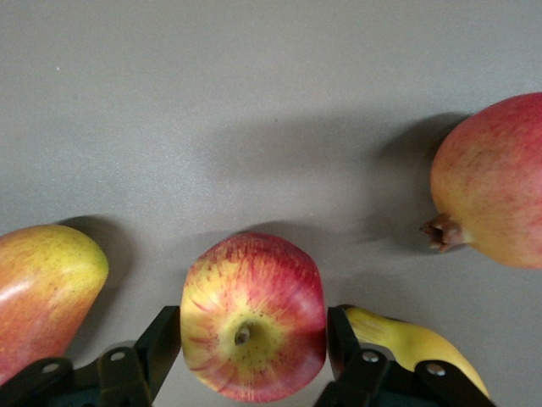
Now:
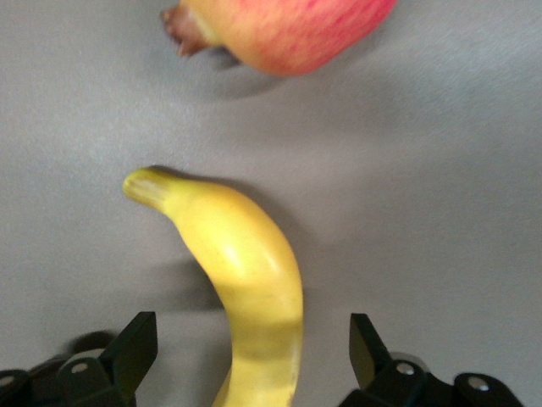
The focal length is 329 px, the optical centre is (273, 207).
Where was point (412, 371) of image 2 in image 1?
on the gripper
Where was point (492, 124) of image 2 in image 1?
out of view
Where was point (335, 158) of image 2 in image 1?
[510, 303]
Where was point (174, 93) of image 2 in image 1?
[384, 247]
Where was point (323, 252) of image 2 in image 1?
[492, 380]
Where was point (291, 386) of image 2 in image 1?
out of view
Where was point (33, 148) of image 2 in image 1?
hidden
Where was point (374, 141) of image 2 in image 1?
out of view
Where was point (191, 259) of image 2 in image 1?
hidden
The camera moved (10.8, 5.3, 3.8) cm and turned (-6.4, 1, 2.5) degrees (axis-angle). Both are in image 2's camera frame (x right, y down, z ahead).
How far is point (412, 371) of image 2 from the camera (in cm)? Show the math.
Match in image 1: it moves with the camera, so can't triangulate
Estimated depth ~ 10.2 cm
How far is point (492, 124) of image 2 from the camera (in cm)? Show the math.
Match in image 1: out of view, so can't triangulate
Estimated depth ~ 15.6 cm
